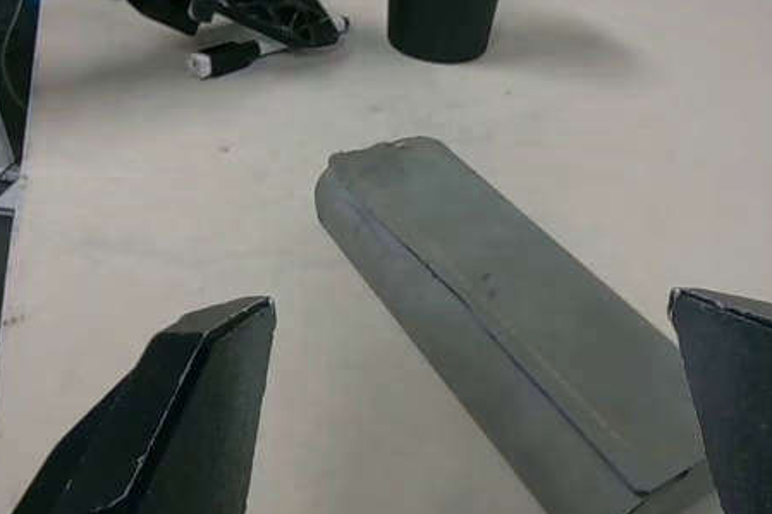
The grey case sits 0.172 m from the camera.
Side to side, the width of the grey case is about 0.057 m.
